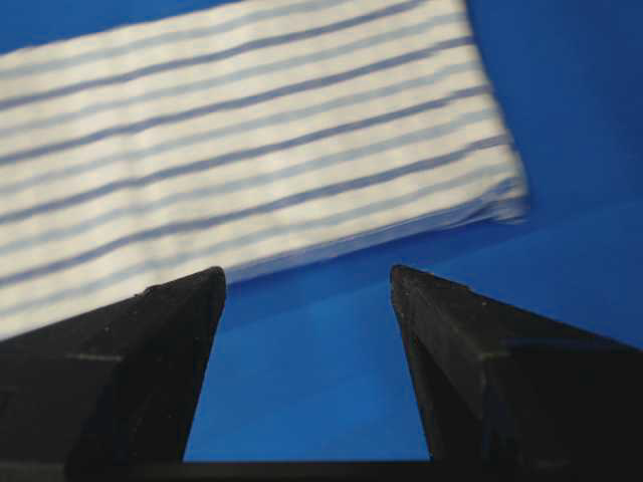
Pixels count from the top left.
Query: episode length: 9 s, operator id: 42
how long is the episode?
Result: 9 s
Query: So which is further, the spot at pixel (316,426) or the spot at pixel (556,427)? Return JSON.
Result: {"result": "spot at pixel (316,426)"}
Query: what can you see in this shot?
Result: a striped cream and blue cloth on a plain blue surface, with the dark gripper fingers at the bottom.
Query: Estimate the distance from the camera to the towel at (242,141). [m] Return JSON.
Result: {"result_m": 0.298}
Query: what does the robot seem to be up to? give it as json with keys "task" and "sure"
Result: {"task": "handling a piece of cloth, maybe to fold or flatten it", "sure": false}
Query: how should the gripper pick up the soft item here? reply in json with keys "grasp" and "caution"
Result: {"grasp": "pinch an edge or corner between the fingers", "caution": "close gently and lift slowly so it doesn't slip or bunch up"}
